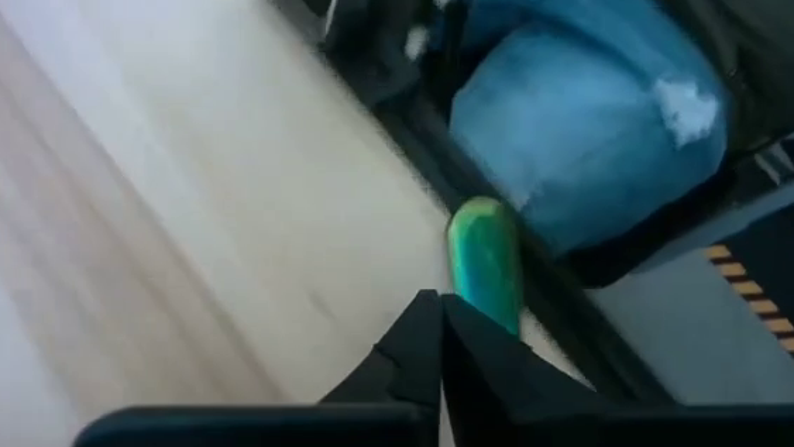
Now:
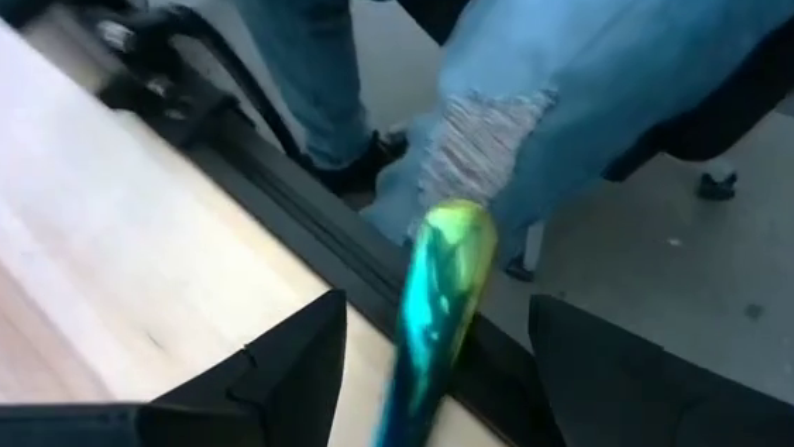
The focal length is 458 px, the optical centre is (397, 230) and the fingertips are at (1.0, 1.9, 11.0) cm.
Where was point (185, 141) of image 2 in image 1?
[379, 102]
